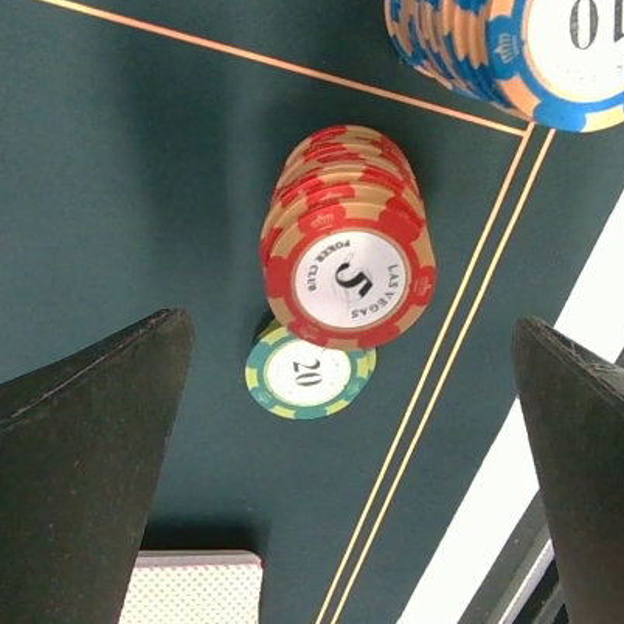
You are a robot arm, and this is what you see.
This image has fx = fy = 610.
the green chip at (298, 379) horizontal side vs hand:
Left.
